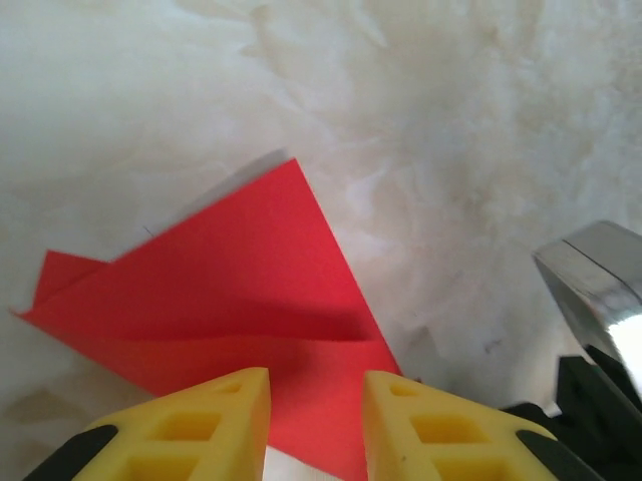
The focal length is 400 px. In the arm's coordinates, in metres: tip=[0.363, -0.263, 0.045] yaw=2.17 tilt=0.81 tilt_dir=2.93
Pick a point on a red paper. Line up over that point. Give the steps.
Red paper: at (246, 286)
Going straight down, the gripper lands at: (269, 368)
Offset right in the picture ≈ -0.006 m
Offset up in the picture ≈ 0.023 m
Picture right, in the arm's axes = (cos(yaw), sin(yaw)) = (cos(2.17), sin(2.17)) = (-0.564, 0.826)
Picture up, in the arm's axes = (-sin(yaw), cos(yaw)) = (-0.826, -0.564)
Move = offset right × picture right + offset up × picture up = -0.006 × (-0.564, 0.826) + 0.023 × (-0.826, -0.564) = (-0.016, -0.018) m
New position = tip + move = (0.363, -0.263) + (-0.016, -0.018) = (0.347, -0.281) m
Length of the move = √((-0.016)² + (-0.018)²) = 0.024 m
Lined up before moving (within 0.02 m)? 0.024 ≥ 0.02, so no
